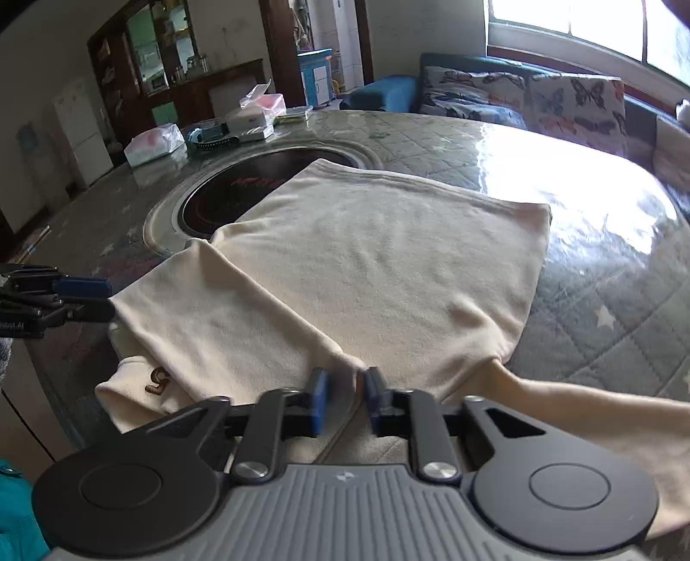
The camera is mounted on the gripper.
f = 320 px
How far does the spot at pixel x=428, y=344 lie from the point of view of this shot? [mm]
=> Depth: 189 mm.
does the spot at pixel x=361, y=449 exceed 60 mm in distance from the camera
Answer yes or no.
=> Yes
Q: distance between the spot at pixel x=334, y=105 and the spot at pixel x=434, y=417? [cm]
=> approx 400.7 cm
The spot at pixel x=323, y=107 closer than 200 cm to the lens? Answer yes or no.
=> No
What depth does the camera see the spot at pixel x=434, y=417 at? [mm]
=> 81 mm or so.
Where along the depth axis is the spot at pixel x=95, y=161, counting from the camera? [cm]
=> It's 308.5 cm away.
